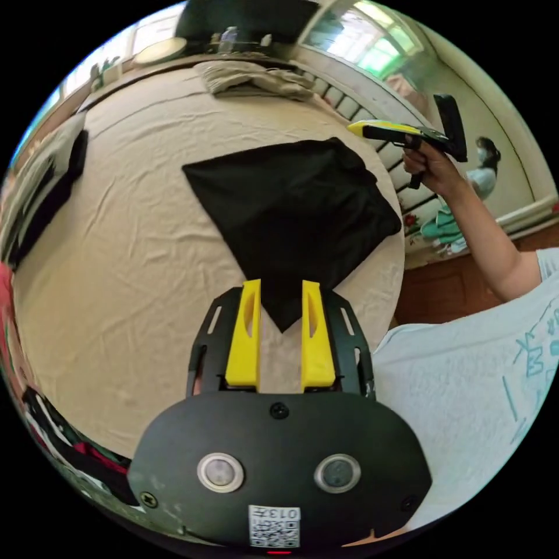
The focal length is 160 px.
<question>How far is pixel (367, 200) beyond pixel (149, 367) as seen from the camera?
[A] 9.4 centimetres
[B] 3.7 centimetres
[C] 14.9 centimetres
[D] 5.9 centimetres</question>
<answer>[C]</answer>
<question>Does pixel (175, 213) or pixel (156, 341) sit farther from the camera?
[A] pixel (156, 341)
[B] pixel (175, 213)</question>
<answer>[B]</answer>
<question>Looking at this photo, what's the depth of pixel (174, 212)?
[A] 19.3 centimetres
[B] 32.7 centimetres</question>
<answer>[A]</answer>
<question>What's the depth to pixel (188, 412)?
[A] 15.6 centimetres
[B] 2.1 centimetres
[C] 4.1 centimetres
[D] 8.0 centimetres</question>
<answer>[C]</answer>
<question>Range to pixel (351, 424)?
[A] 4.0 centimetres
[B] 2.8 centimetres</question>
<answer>[A]</answer>
